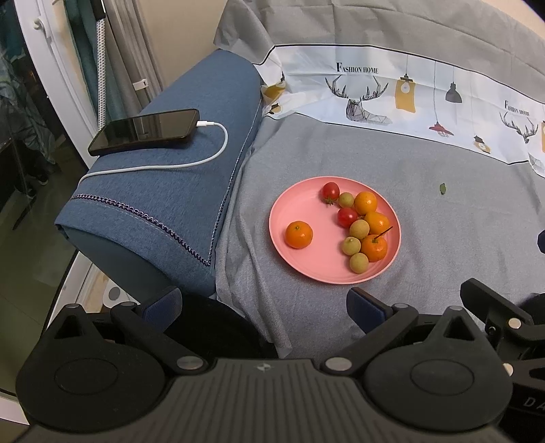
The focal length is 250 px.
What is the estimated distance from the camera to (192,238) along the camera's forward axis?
0.28 metres

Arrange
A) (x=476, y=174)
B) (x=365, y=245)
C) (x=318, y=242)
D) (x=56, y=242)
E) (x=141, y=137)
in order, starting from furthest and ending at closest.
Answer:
1. (x=56, y=242)
2. (x=476, y=174)
3. (x=318, y=242)
4. (x=365, y=245)
5. (x=141, y=137)

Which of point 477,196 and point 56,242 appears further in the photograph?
point 56,242

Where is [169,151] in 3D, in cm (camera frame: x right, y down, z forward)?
(-12.1, -9.6, 29.1)

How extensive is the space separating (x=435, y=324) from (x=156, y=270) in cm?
24.3

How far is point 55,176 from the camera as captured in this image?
1.09 meters

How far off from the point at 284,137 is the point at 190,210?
0.32 metres

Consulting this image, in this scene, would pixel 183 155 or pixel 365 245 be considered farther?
pixel 365 245

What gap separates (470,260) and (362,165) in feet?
0.91

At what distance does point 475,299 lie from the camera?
0.327 ft

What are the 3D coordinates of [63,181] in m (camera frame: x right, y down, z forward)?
(-1.089, -0.256, 1.017)

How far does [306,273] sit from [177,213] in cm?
17.3

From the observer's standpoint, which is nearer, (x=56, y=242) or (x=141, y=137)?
(x=141, y=137)

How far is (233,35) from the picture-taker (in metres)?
0.56

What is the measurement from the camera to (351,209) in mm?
385

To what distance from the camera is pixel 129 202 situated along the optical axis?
24.0 centimetres

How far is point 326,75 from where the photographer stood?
0.62 meters

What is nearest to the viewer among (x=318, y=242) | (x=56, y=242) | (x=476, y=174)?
(x=318, y=242)

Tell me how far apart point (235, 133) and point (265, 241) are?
206mm

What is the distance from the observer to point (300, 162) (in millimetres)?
479

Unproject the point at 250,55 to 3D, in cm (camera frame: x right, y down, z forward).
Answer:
(-4.2, -46.3, 56.2)

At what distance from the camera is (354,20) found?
482mm

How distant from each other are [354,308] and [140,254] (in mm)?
196
